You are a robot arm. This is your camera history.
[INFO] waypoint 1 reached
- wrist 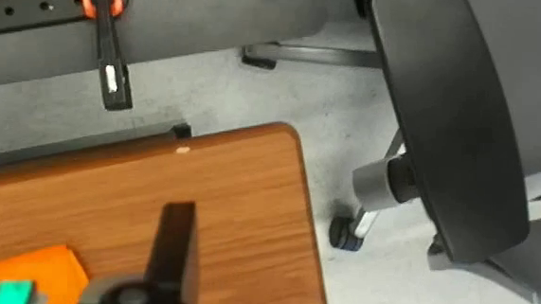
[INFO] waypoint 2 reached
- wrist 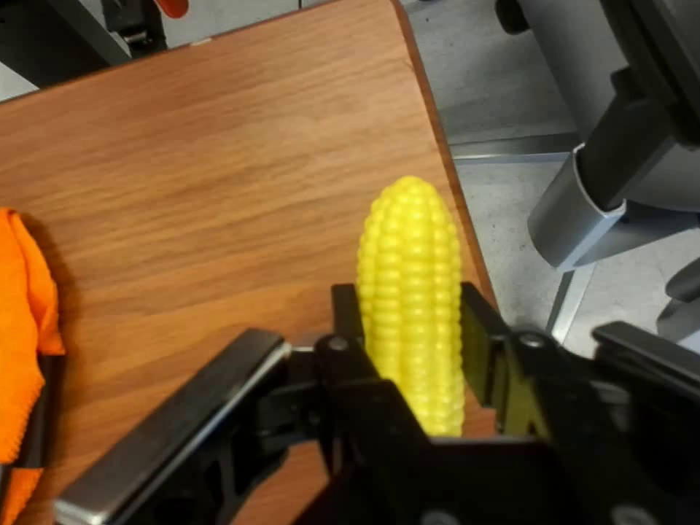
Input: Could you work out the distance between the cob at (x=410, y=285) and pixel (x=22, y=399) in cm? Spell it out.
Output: Eighteen centimetres.
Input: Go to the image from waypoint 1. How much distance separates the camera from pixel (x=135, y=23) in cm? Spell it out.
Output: Fifty-four centimetres.
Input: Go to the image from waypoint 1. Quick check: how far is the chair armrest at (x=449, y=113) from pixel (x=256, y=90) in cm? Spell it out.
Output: Seventy-eight centimetres.
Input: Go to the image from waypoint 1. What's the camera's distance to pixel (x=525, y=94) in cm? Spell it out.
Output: Eighty-five centimetres.
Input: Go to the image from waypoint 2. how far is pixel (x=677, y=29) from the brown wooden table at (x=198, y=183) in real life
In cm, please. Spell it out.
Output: Twenty centimetres.
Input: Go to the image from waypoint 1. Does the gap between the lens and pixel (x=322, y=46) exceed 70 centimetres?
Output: Yes.
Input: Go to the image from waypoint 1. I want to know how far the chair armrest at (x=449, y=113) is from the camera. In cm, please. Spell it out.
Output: Fifty-five centimetres.
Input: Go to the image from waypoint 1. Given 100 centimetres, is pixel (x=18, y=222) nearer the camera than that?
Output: Yes.
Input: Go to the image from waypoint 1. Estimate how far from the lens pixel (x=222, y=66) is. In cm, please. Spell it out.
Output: One hundred twenty-nine centimetres.
